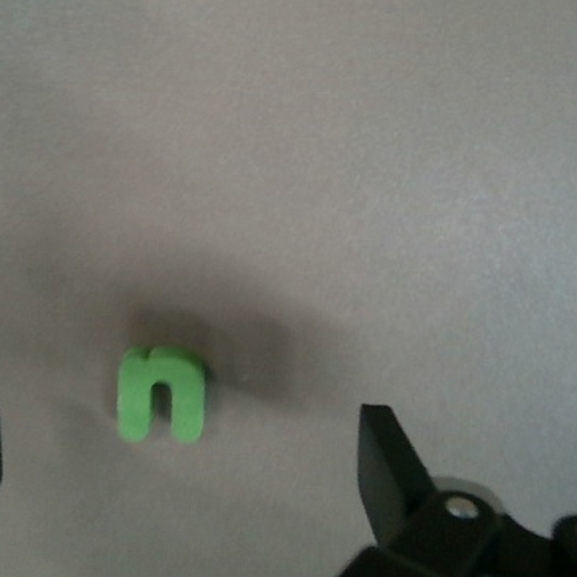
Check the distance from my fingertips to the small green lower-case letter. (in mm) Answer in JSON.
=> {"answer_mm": 20}
